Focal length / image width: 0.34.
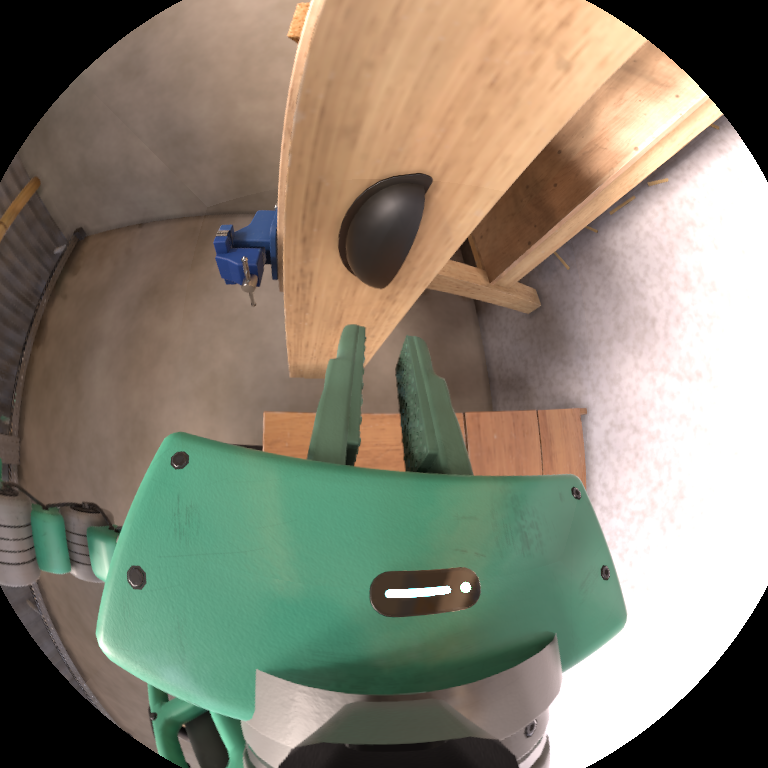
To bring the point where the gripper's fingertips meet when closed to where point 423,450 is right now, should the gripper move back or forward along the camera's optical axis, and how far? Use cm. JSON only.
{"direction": "back", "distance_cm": 6.9}

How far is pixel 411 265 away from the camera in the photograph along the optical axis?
0.597 feet

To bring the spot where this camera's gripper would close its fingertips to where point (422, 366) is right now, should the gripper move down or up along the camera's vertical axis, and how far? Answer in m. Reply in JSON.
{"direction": "down", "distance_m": 0.020}

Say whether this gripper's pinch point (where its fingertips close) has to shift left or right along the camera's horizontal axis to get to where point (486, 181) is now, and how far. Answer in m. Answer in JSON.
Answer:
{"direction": "right", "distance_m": 0.058}

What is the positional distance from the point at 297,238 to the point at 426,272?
3.95 inches

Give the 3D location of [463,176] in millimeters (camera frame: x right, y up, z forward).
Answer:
(42, 111, 104)

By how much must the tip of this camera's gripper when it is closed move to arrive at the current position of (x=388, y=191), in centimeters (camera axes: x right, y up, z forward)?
(0.4, 7.3, -3.2)

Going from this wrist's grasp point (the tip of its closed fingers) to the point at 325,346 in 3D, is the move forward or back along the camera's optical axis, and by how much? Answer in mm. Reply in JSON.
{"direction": "forward", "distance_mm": 177}

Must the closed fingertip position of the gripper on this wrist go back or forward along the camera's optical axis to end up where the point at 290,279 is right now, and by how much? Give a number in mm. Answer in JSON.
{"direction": "forward", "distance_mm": 44}

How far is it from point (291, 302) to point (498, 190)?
188mm

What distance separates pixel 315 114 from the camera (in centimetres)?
6.7

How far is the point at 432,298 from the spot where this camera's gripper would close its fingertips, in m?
1.003

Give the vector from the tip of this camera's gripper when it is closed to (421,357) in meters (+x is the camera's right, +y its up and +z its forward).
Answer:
(0.018, -0.016, -0.032)

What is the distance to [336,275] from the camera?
18.9 centimetres

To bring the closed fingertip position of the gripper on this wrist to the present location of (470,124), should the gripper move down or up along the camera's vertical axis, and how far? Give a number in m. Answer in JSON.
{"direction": "up", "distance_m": 0.092}

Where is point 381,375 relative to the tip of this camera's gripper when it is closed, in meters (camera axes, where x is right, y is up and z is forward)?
(-0.007, 0.002, 0.752)

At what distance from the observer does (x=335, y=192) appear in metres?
0.115

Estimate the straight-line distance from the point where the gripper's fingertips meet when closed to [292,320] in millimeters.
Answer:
146

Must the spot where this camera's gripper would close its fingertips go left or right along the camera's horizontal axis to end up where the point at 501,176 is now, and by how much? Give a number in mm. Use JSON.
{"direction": "right", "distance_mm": 66}

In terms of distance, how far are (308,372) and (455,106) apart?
0.399 metres
